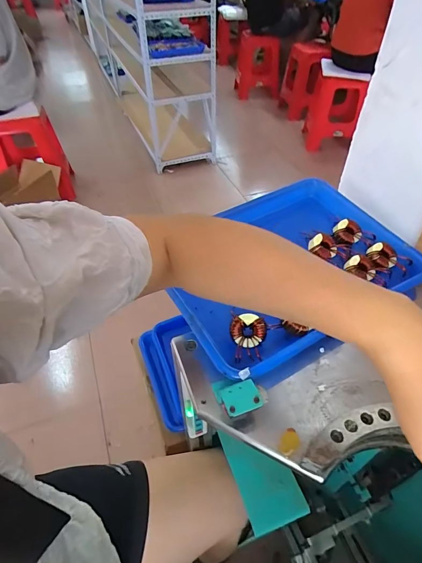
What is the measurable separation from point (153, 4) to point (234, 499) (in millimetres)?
2712

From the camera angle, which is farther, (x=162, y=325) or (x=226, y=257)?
(x=162, y=325)

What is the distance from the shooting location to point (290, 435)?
33.5 cm

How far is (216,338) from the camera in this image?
422 mm

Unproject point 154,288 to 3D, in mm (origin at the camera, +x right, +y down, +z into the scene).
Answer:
(-57, 7, 344)

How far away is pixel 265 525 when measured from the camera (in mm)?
473

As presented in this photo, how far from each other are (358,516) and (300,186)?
26.59 inches

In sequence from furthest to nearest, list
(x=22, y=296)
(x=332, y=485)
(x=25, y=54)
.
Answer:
(x=25, y=54), (x=332, y=485), (x=22, y=296)

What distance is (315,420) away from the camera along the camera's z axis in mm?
354

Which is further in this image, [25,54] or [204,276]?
[25,54]

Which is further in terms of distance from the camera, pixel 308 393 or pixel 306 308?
pixel 308 393

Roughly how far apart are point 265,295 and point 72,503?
0.396 metres

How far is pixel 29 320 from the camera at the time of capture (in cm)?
21.3

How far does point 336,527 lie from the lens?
2.236ft

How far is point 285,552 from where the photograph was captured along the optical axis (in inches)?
38.48

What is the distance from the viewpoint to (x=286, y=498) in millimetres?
484

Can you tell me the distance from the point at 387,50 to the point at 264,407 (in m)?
0.507

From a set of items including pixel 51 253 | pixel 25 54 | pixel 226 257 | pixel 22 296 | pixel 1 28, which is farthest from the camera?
pixel 25 54

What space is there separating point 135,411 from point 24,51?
2.179 m

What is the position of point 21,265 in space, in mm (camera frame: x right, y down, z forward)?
(-114, -10, 207)

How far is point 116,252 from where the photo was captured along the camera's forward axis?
248mm

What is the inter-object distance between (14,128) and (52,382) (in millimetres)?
1626

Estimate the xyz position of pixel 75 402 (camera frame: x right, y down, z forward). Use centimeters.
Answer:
(-52.8, 47.3, 134.2)
